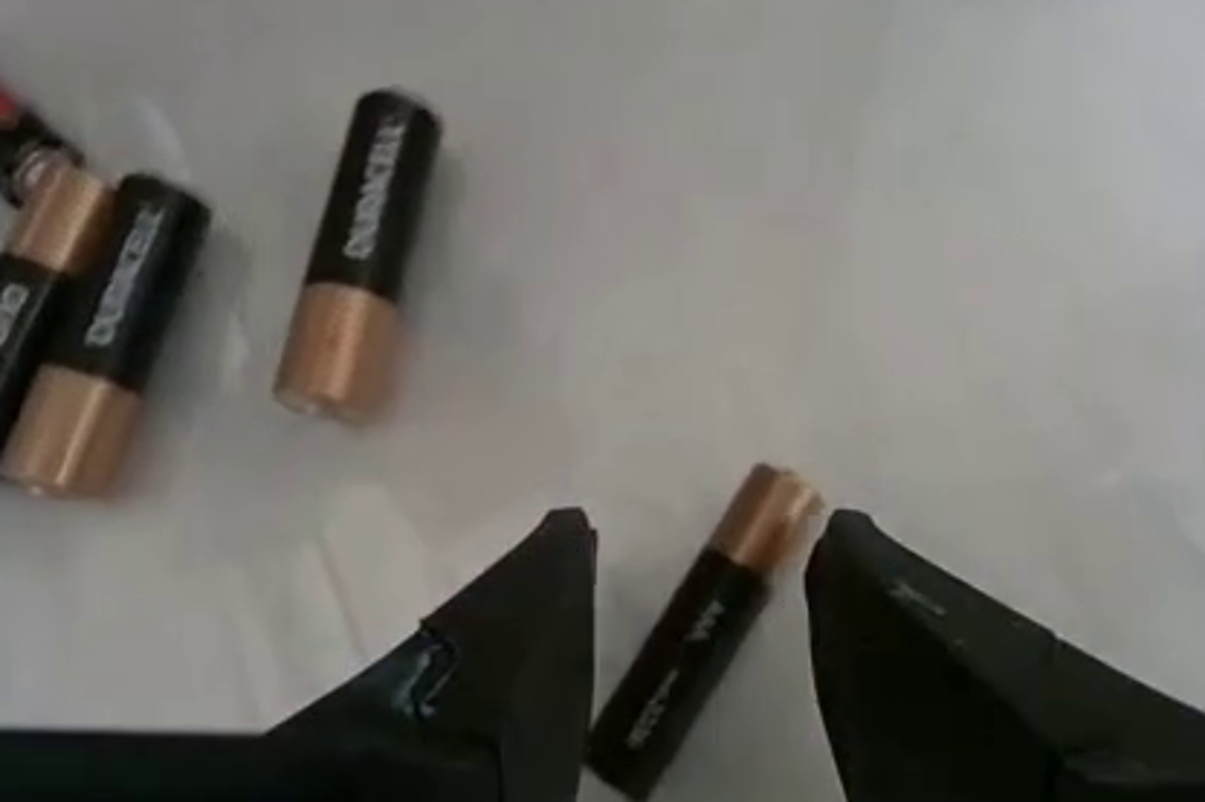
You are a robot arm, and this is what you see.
How long is the small black-and-copper battery from one end to the other?
A. 398 millimetres
B. 93 millimetres
C. 45 millimetres
D. 192 millimetres
C.
Could you tell me the width of the small black-and-copper battery, in millimeters?
10 millimetres
i need the depth for the small black-and-copper battery
A. 217 millimetres
B. 114 millimetres
C. 60 millimetres
B.
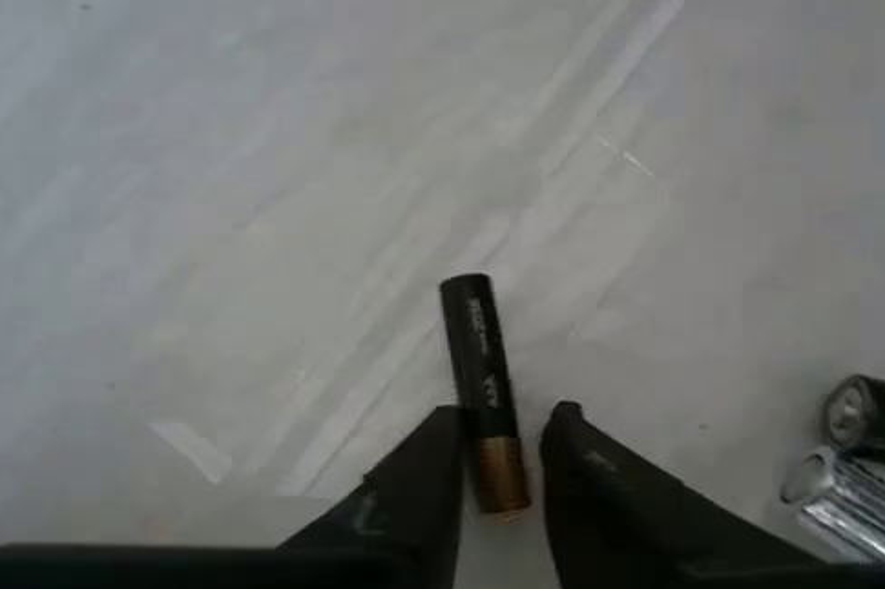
How long is the black-and-copper battery from one end to the other?
A. 26 millimetres
B. 44 millimetres
B.
i need the depth for the black-and-copper battery
A. 180 millimetres
B. 62 millimetres
C. 105 millimetres
D. 36 millimetres
C.
